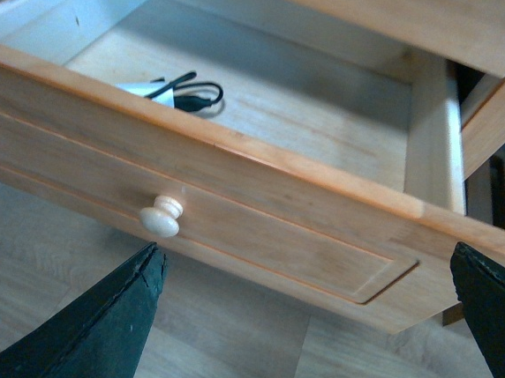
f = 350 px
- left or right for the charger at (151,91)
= left
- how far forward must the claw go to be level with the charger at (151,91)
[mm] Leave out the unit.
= 217
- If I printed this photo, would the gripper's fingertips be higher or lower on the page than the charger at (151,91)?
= lower
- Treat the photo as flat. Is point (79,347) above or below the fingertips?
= below
